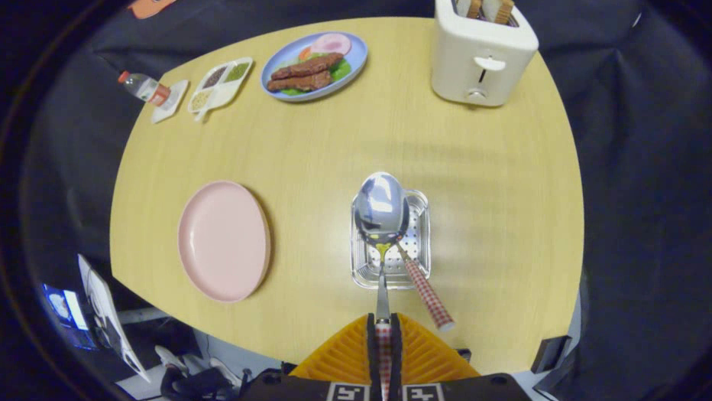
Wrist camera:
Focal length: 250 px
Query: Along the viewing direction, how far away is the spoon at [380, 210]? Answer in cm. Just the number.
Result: 17.0
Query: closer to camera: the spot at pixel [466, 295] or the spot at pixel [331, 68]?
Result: spot at pixel [466, 295]
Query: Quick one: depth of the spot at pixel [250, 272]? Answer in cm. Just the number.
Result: 35.2
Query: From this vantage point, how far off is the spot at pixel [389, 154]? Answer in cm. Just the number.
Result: 35.2
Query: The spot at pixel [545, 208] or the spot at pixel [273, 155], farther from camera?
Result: spot at pixel [273, 155]
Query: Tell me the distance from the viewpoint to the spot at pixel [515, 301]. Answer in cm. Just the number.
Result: 27.2
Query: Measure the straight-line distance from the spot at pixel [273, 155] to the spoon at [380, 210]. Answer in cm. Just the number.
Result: 28.8
